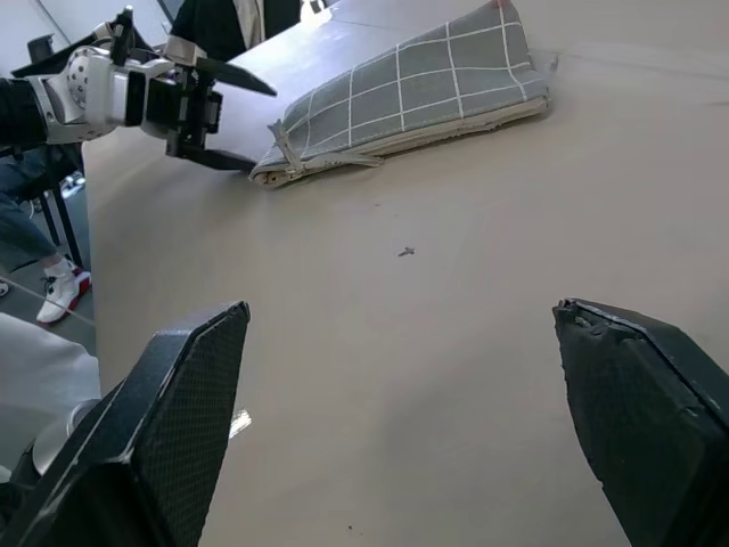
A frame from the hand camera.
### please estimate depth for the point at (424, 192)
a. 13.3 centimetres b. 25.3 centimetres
b.

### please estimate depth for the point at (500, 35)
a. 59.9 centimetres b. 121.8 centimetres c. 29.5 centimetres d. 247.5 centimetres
c.

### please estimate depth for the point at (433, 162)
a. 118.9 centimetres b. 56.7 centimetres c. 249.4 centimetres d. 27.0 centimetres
d.

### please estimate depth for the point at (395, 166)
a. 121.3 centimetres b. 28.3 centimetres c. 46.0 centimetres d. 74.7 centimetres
b.

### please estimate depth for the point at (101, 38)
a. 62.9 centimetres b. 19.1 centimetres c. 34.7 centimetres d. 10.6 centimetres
c.

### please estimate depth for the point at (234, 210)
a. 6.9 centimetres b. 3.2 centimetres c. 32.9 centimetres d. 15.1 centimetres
c.

